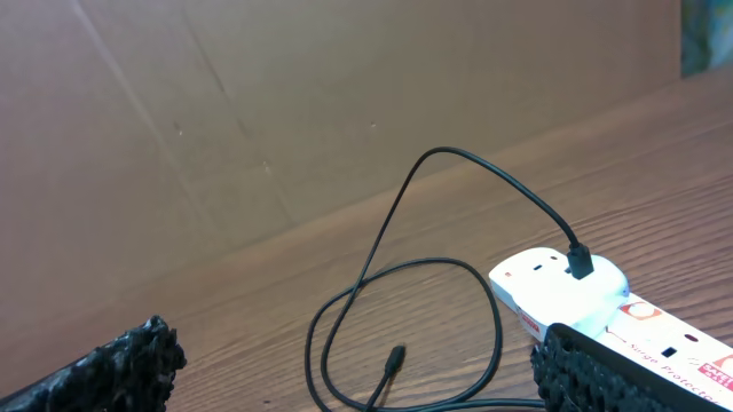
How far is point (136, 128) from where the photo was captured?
0.592m

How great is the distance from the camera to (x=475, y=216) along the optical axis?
1.509ft

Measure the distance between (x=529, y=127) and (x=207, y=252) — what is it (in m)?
0.597

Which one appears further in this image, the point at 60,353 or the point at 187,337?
the point at 60,353

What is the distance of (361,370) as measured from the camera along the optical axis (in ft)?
1.061

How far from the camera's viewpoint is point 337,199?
64.1 centimetres

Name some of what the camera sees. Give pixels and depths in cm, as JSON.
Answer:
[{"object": "white power strip", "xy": [561, 292], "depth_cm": 24.4}]

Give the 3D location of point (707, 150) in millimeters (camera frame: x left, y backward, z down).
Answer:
(-372, -398, -58)

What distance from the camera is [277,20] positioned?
530 mm

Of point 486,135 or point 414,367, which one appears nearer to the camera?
point 414,367

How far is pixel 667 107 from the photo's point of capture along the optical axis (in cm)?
51.1

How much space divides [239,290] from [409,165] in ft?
1.071

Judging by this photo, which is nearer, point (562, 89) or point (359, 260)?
point (359, 260)

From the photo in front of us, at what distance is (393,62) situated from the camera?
55.2 centimetres

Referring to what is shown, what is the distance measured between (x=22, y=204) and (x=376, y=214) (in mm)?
618

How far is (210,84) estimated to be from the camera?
0.565 meters

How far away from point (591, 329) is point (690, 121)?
0.389 meters

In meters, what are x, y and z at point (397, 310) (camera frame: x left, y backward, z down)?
(-0.035, -0.371, 0.106)
